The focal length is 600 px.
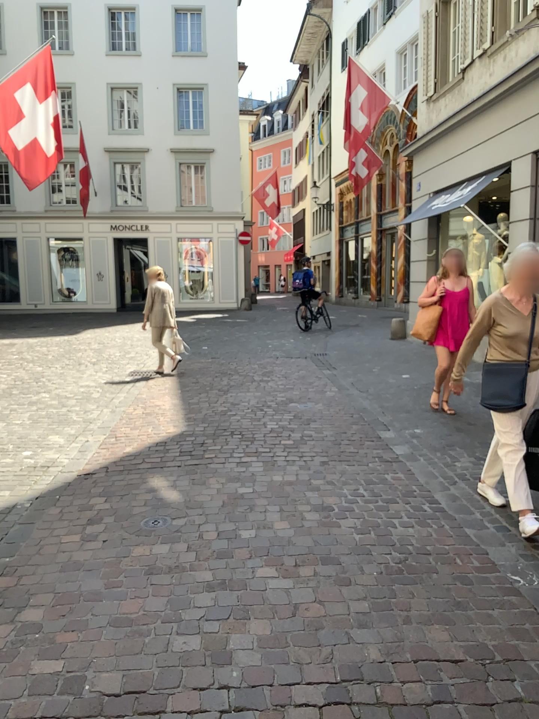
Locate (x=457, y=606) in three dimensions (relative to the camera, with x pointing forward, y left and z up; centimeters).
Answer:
(274, -85, -113)

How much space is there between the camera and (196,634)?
2508mm

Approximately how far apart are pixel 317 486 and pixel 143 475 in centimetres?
129

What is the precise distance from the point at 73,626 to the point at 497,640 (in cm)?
179

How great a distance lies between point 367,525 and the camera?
3570mm

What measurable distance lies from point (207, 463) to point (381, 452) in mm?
1427

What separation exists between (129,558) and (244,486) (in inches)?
46.1

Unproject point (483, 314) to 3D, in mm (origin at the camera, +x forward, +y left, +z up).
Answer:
(3684, -1296, 261)

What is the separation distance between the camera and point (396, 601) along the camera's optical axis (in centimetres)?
276

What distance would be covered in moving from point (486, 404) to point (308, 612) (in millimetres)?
1659

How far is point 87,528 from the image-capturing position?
357cm

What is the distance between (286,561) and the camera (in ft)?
10.2

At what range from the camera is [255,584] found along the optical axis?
289 cm

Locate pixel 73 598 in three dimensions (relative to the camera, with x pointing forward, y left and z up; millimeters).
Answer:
(2816, 922, -1124)

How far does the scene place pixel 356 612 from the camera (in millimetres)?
2664

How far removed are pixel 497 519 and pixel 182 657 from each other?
221cm

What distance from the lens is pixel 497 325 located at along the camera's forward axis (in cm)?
361

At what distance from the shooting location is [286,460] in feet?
15.5
